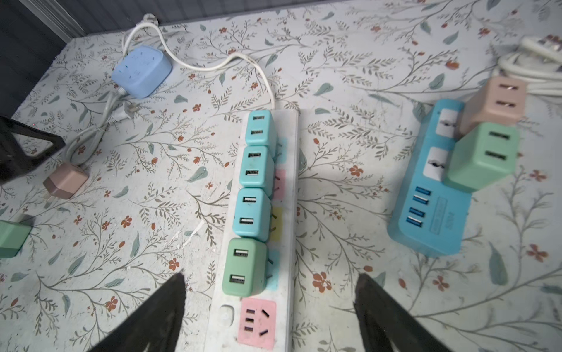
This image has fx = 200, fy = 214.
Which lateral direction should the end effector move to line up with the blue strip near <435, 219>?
right
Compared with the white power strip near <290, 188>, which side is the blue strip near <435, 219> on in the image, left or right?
right
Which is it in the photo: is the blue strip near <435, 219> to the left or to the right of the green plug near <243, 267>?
right
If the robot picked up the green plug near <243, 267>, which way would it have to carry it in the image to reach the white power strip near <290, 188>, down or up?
up
